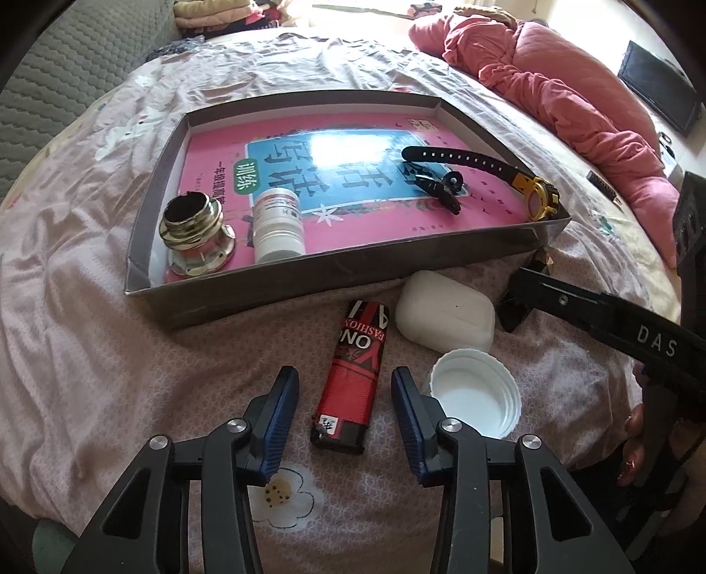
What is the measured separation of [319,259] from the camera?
11.5cm

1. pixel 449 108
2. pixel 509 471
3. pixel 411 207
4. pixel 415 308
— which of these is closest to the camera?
pixel 509 471

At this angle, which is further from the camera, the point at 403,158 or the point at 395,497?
the point at 403,158

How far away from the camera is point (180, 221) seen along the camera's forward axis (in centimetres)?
11.0

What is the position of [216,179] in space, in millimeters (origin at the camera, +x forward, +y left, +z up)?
(176, 101, 94)

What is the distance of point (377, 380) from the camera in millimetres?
121

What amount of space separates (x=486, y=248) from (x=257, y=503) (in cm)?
18.5

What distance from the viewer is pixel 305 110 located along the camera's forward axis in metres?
0.24

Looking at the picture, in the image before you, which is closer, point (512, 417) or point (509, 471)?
point (509, 471)

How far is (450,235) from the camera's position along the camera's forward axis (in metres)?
0.13

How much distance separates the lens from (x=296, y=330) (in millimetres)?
132

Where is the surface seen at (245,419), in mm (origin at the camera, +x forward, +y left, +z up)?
(81, 34, -39)

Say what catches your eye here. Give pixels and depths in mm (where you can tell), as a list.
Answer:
- grey box (309,274): 122 mm
- white earbud case (444,316): 135 mm
- red lighter (353,375): 118 mm
- white cap (475,393): 119 mm
- bedsheet (110,353)

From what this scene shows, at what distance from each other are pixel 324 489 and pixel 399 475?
0.111 feet

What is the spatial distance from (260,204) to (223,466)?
0.12 meters

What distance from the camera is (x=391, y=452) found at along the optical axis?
0.354 feet

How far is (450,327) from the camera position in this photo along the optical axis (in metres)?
0.13

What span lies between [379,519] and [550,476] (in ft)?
0.26
